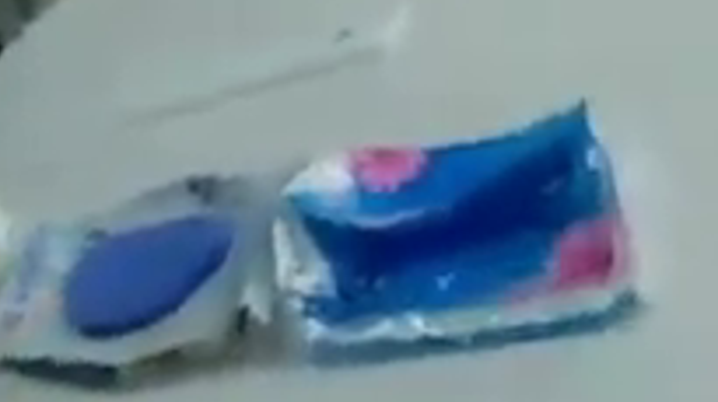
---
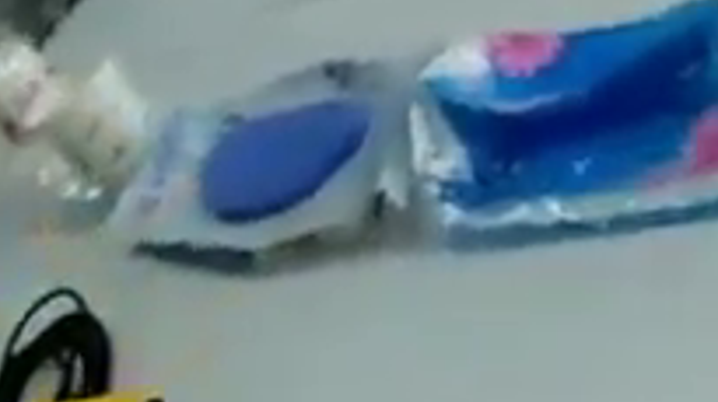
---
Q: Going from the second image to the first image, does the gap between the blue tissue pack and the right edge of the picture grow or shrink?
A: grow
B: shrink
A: A: grow
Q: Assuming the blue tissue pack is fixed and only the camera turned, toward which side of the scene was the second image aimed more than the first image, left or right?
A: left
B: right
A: A: left
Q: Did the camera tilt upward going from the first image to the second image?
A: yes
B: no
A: B: no
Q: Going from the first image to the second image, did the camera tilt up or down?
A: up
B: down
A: B: down
